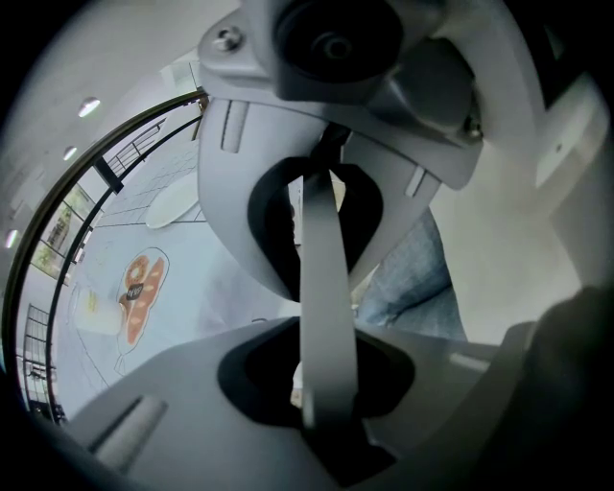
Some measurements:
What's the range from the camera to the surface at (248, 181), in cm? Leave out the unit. 5.3
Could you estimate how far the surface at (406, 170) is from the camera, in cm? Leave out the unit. 5.4
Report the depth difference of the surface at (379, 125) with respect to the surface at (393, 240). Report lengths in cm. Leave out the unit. -4.1
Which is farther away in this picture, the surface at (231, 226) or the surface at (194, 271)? surface at (194, 271)
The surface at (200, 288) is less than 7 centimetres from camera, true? no
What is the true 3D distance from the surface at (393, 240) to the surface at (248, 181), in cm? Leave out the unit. 8.3
